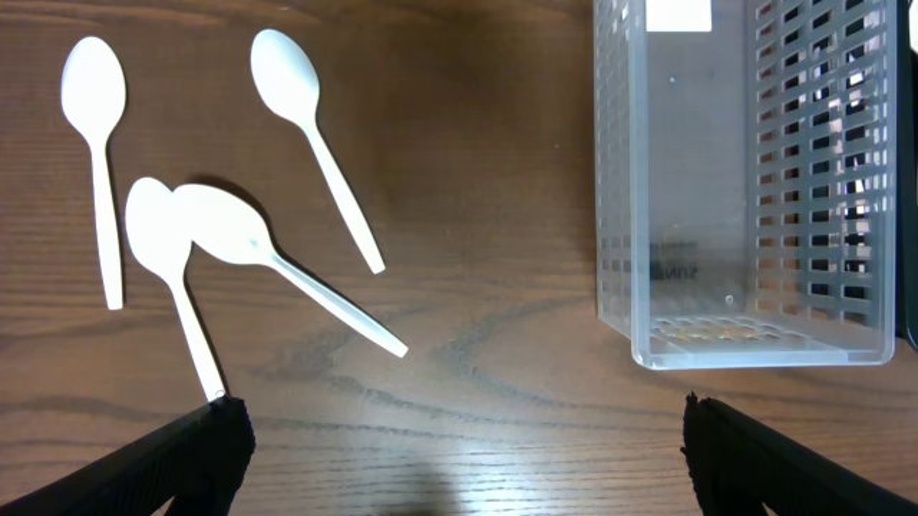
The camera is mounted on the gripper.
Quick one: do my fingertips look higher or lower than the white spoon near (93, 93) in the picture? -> lower
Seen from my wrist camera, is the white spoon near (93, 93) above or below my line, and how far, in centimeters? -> 3.8 up
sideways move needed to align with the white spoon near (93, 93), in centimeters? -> 22.7 to the left
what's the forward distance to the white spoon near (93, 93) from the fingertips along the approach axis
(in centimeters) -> 22.8
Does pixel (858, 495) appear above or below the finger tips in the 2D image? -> below
